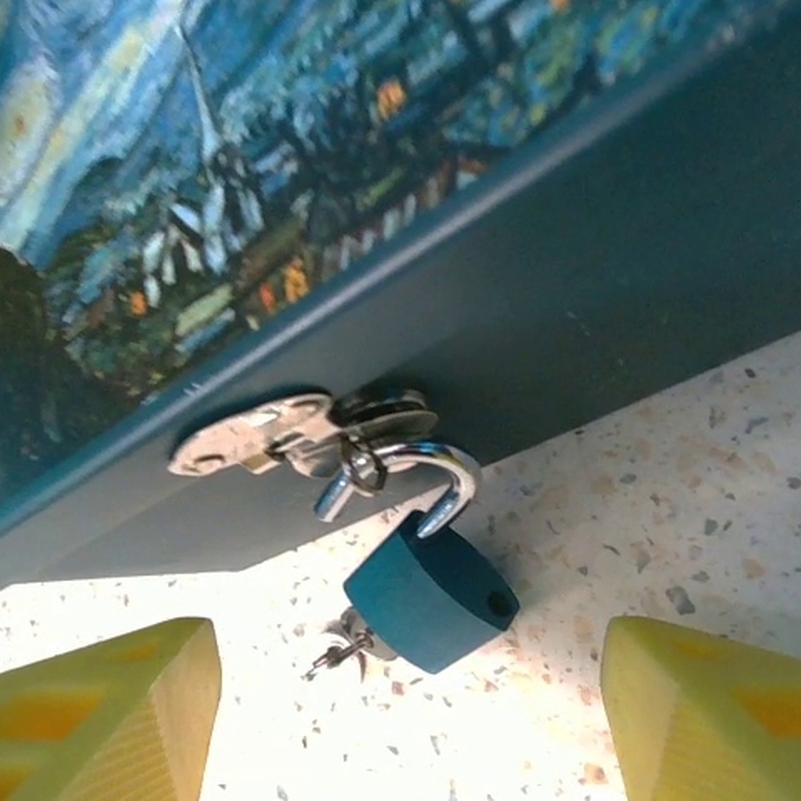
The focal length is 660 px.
Suppose the single small metal hasp located at (251, 441) is dragged straight away from the thin silvery shackle located at (466, 476). Which way does it move in the camera's view, right or left?
Left.
To push the thin silvery shackle located at (466, 476) away from the single small metal hasp located at (251, 441), should I put my hand on the left or right side of the thin silvery shackle located at (466, 476), as seen from the camera?
Left.
